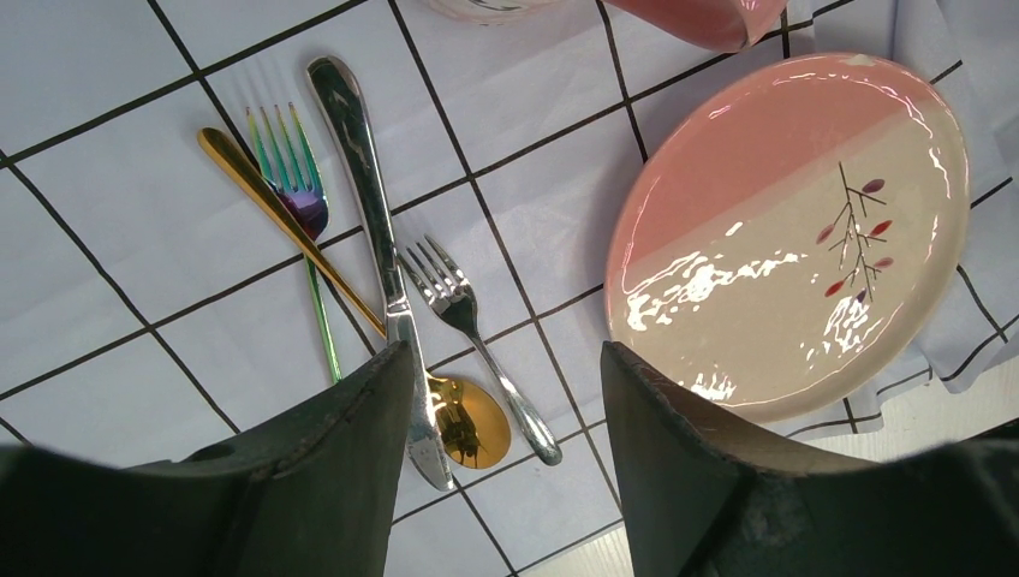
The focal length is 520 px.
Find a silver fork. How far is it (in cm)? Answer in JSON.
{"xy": [451, 299], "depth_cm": 25.8}
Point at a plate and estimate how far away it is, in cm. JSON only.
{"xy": [791, 235], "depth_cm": 27.8}
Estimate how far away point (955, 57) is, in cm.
25.9
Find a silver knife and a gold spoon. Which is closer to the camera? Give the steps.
Silver knife: at (334, 83), depth ~ 21.1 cm
Gold spoon: at (472, 421), depth ~ 28.7 cm
Comparison: 21.1 < 28.7
Answer: silver knife
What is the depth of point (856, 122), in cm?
26.0
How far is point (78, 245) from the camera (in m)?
0.216
